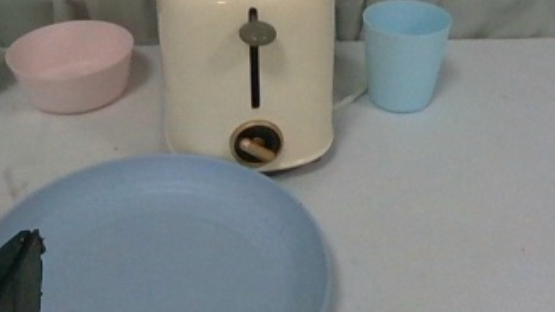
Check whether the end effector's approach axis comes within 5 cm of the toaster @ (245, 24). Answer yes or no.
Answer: No.
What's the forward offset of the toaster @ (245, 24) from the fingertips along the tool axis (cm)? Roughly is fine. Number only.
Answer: 33
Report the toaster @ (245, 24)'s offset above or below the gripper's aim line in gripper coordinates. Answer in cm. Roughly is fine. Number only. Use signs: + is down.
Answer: 12
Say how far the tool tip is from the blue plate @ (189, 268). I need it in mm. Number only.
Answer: 358
